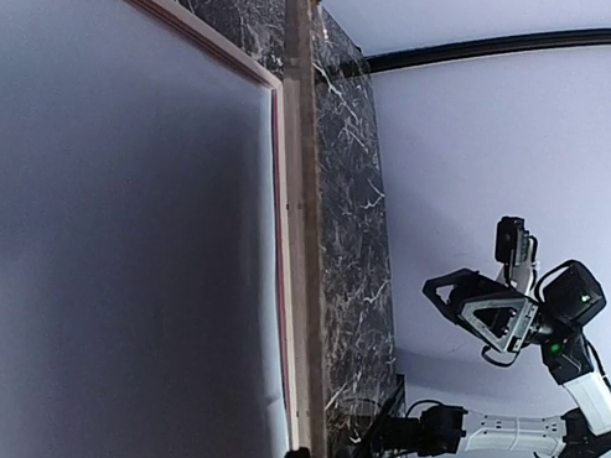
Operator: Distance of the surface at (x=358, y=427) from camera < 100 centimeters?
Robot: Yes.
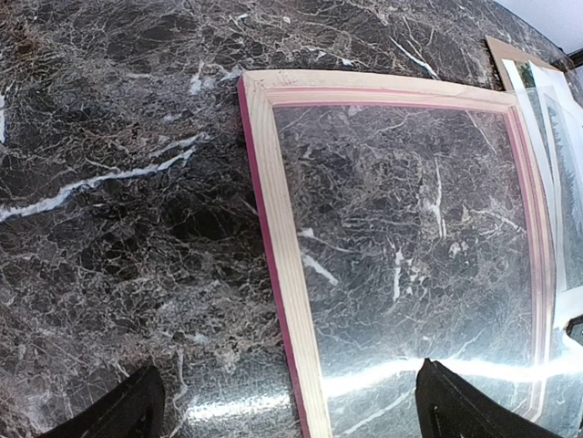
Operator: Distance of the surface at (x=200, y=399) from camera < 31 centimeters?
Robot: Yes.
